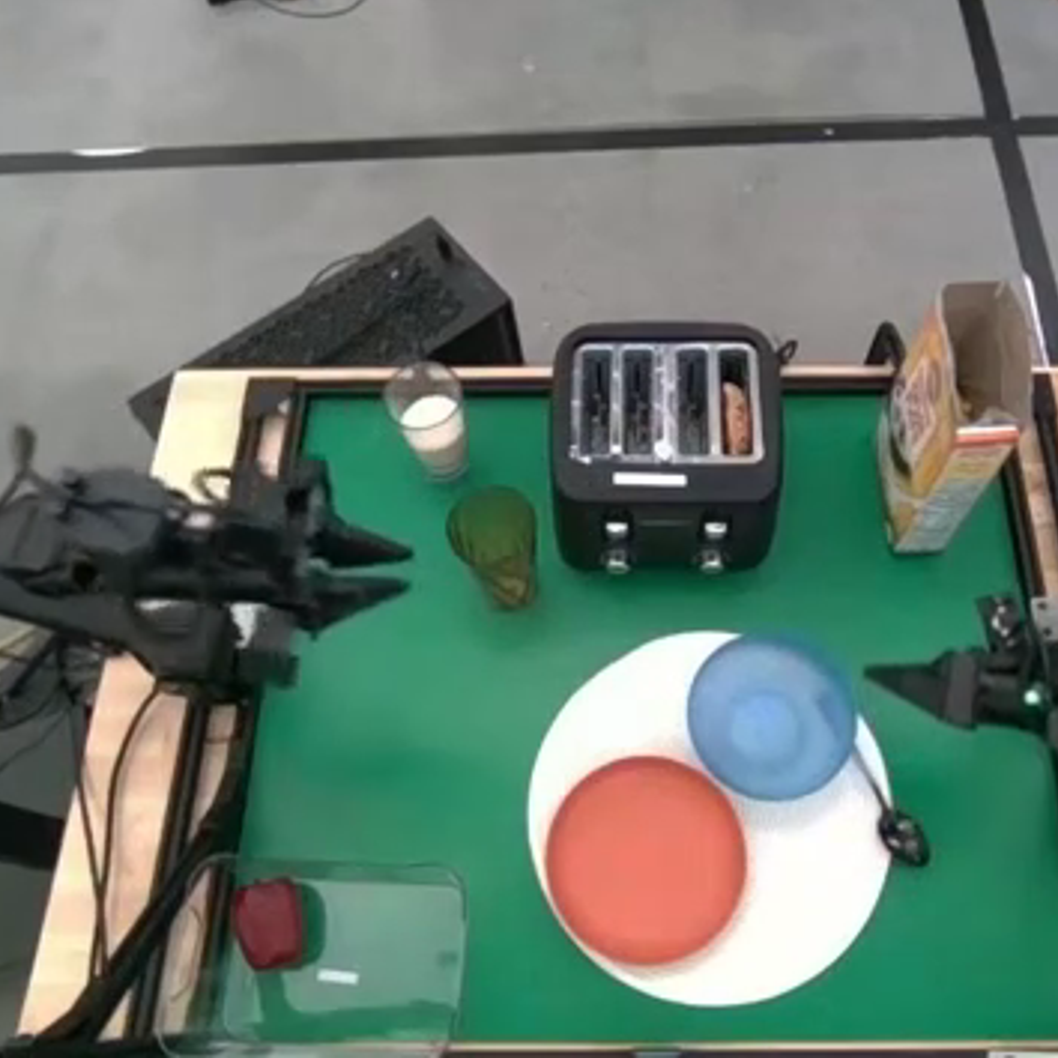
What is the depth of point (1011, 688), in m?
0.77
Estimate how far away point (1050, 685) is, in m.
0.76
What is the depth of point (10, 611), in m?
0.84
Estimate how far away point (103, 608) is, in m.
0.88
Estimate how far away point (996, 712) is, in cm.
77.6
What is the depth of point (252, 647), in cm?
63.8
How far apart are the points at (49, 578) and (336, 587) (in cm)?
19.1
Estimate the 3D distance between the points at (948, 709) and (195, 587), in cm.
56.5
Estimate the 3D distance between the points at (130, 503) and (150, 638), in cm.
33.3
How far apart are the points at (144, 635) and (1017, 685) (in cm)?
78.3
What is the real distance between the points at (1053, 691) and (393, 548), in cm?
53.2
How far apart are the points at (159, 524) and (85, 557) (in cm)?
6.9
